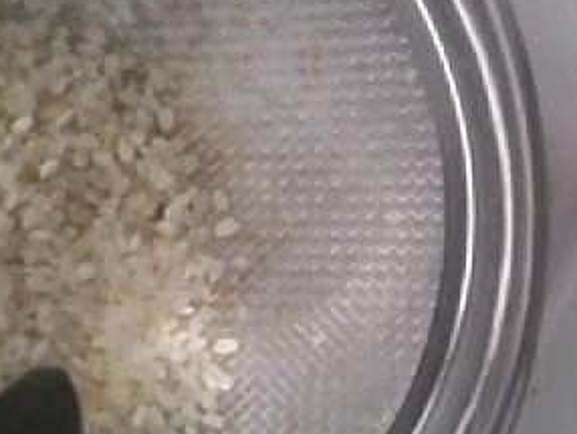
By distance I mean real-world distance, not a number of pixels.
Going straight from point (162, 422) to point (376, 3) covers 0.104 metres.
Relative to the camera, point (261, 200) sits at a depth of 0.224 metres.
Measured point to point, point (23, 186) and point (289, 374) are 0.070 metres apart.
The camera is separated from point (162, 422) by 0.220 metres.
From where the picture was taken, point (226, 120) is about 0.224 metres away.
